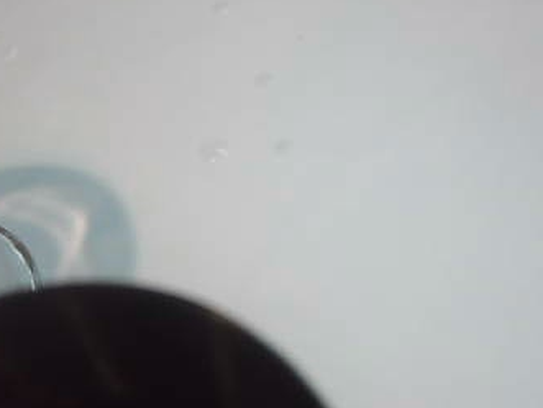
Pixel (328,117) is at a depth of 0.220 meters.
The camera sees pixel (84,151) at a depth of 0.229 meters.
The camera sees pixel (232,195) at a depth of 0.209 meters.
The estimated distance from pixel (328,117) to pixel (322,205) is 0.032 meters.
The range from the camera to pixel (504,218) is 0.191 meters.
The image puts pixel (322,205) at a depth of 0.202 meters.
